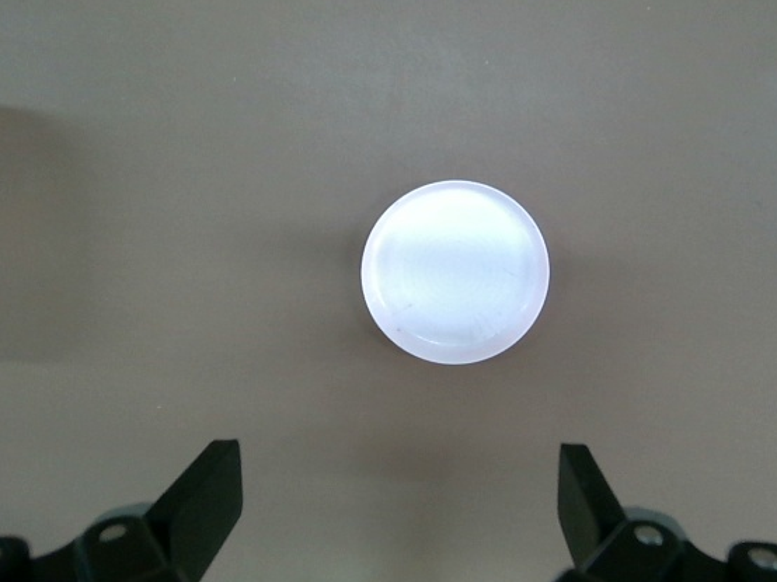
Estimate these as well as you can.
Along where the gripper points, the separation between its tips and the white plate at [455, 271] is 385 mm.
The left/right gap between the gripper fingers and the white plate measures 28 mm to the right.
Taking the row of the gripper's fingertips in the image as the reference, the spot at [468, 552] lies below it.
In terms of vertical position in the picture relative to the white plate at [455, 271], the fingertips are further down.
